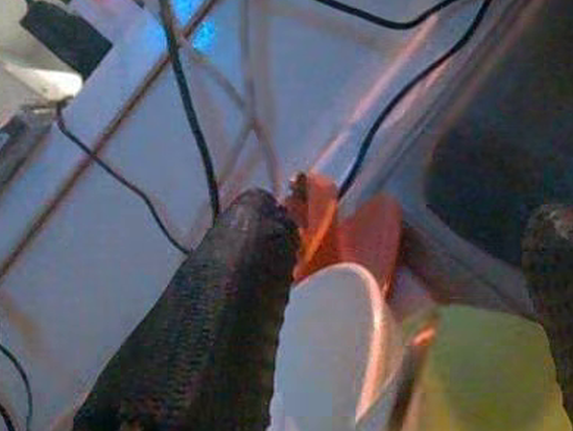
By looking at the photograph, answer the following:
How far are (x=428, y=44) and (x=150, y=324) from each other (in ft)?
1.60

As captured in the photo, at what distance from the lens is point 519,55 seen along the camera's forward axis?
0.44 metres

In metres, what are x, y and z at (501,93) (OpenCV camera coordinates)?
(0.168, -0.095, 0.445)

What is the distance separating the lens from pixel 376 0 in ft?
1.65

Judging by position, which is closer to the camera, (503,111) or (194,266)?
(194,266)

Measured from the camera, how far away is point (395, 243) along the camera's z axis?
0.36 metres

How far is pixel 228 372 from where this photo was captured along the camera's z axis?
70 mm

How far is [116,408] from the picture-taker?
6.4 centimetres

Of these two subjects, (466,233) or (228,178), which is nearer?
(466,233)

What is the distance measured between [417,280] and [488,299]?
0.07m

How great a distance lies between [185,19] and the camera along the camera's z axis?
19.87 inches

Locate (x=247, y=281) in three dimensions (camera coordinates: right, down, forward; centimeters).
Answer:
(-0.5, 0.8, 7.8)

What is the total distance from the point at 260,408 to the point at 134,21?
474mm

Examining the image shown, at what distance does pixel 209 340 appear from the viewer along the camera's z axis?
0.07m

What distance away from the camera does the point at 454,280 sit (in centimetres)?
31.3

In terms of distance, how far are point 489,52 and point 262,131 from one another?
0.667 ft

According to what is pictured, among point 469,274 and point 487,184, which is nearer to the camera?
point 469,274

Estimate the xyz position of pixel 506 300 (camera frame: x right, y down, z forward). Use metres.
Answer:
(0.104, 0.041, 0.272)

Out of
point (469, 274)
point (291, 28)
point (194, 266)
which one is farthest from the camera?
point (291, 28)

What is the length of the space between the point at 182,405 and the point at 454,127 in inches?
16.39

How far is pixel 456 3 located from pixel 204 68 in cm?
22.9

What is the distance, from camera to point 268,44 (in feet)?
1.66

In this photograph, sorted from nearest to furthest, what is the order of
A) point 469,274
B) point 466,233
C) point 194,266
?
point 194,266
point 469,274
point 466,233
